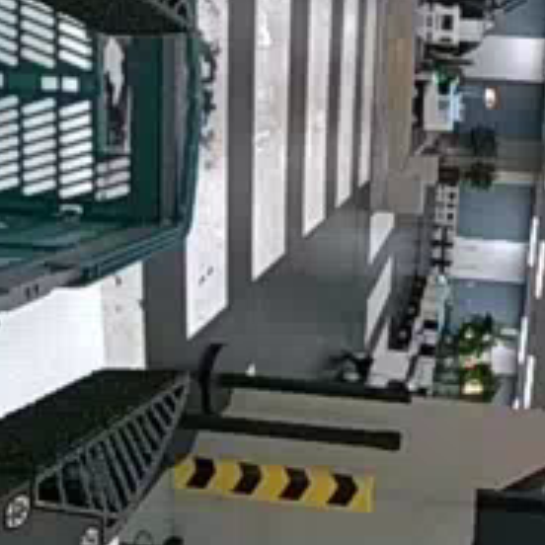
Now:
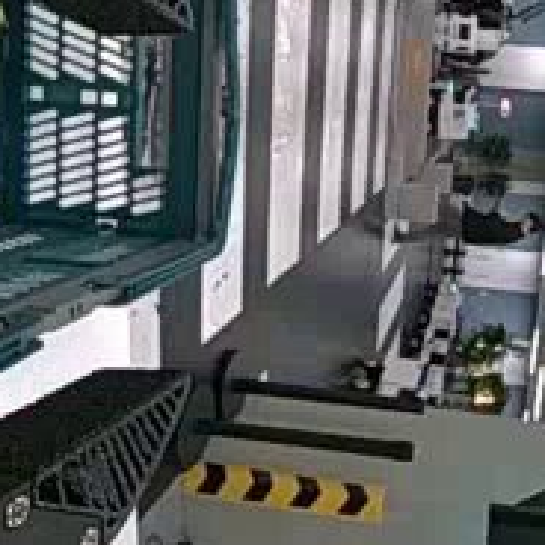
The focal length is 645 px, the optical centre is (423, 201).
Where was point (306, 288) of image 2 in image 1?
[293, 282]
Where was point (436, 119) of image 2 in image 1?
[421, 111]
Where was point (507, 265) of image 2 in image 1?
[495, 255]
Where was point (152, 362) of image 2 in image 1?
[136, 358]
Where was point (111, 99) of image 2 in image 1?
[72, 84]
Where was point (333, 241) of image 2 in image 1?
[319, 234]
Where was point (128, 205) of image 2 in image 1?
[93, 191]
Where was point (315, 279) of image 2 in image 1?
[302, 273]
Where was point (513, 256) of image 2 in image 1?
[501, 246]
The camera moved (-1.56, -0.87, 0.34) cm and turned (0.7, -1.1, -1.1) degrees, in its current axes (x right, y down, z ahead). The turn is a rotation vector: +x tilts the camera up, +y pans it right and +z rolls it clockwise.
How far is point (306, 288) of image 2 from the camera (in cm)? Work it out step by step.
In image 1: (293, 282)
Lens distortion: small
With the camera's turn undone = (293, 282) rotated by (-0.7, 1.1, 1.1) degrees = (304, 287)
Disparity in x = 304 - 306 = -2 px, too small to triangulate
Depth: about 407.6 cm
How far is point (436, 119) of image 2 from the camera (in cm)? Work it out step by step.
In image 1: (421, 111)
Lens distortion: small
With the camera's turn undone = (421, 111) rotated by (-0.7, 1.1, 1.1) degrees = (435, 119)
Disparity in x = 435 - 436 = -1 px, too small to triangulate
Depth: about 922.4 cm
